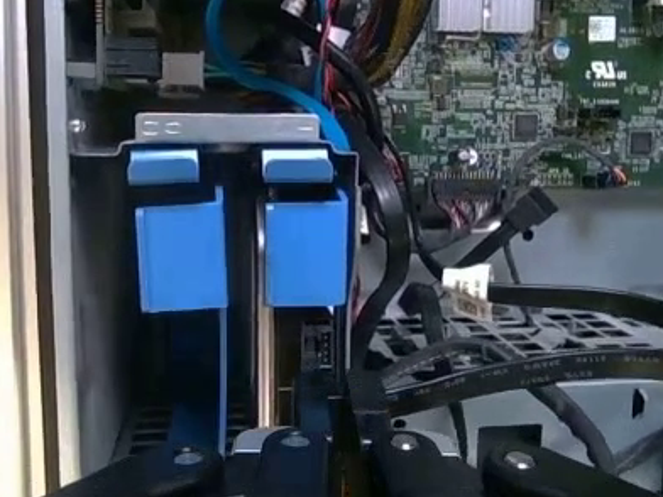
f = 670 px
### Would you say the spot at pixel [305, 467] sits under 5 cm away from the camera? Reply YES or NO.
NO

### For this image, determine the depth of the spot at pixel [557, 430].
25.3 cm

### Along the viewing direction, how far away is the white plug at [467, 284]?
30.6 cm

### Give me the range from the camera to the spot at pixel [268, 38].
23.1 cm

